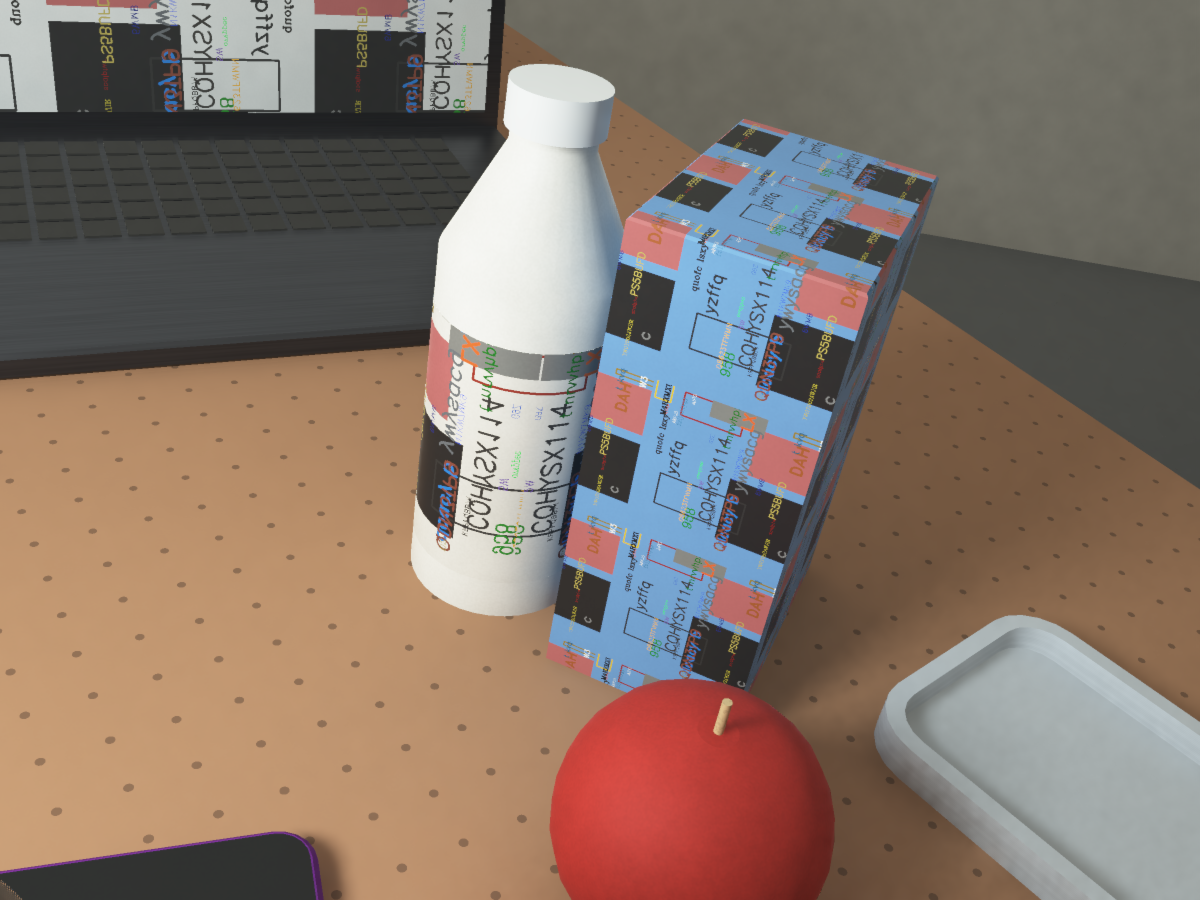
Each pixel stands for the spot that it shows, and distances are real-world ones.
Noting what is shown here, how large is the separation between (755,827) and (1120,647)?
0.233m

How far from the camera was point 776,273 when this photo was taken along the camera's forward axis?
0.993 feet

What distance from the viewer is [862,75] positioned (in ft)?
8.541

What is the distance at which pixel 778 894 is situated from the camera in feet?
0.931

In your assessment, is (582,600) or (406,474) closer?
(582,600)

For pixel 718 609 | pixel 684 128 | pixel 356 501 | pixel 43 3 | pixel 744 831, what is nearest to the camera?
pixel 744 831

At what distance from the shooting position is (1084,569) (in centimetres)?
49.0

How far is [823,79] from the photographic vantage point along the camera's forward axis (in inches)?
102.86

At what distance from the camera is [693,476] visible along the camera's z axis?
13.46 inches

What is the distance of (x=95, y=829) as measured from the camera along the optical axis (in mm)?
323

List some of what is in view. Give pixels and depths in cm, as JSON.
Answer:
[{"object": "box", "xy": [728, 402], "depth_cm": 32.6}]

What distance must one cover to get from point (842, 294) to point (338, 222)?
0.373 m

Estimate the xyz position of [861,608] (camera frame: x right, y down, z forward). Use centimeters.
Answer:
(9.6, 5.8, 44.8)

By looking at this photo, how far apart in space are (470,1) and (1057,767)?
534 millimetres

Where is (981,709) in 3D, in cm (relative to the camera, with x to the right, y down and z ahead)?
(12.8, 8.7, 40.9)

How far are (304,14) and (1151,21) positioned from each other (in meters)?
2.334

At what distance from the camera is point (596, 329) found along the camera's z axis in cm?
35.9

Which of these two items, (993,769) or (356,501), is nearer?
(993,769)
